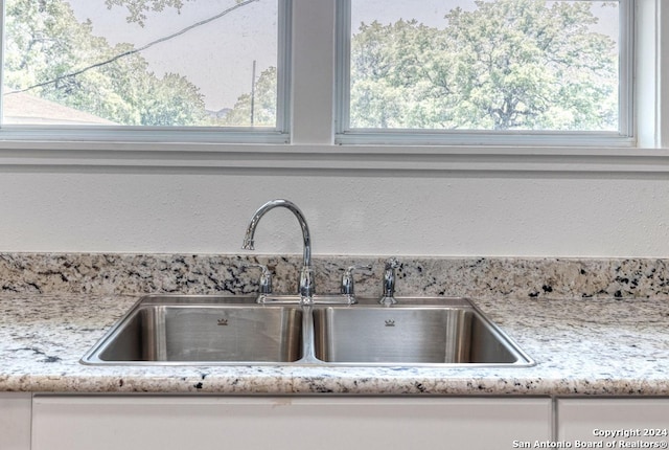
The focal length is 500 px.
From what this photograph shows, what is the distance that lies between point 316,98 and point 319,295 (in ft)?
1.83

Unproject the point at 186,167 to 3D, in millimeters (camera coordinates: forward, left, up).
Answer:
(1417, 420, 162)

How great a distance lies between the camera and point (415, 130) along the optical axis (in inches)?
59.7

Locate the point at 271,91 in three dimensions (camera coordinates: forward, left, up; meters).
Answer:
(1.53, 0.19, 0.41)

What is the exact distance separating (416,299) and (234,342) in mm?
502

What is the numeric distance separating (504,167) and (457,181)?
0.14m

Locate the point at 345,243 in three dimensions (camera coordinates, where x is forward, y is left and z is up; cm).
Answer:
(143, -3, -5)

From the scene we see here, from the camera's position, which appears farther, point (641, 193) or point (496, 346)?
point (641, 193)

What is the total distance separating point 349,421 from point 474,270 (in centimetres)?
73

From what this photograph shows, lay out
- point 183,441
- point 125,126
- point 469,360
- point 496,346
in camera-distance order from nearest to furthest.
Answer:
point 183,441, point 496,346, point 469,360, point 125,126

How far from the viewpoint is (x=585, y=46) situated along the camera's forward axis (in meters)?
1.53

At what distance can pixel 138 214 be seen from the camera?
1423 mm

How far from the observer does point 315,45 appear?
4.69ft

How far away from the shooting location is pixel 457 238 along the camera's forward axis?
4.70 ft

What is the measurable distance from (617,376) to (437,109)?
948 millimetres

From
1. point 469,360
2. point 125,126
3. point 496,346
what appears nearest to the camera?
point 496,346

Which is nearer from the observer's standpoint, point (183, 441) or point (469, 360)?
point (183, 441)

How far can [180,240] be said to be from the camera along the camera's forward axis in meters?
1.42

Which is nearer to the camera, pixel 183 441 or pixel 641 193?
pixel 183 441

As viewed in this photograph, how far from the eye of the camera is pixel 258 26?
1524 mm

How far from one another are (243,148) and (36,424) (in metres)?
0.83

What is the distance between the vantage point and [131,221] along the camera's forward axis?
1422 millimetres

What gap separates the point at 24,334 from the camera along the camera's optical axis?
1.00 m
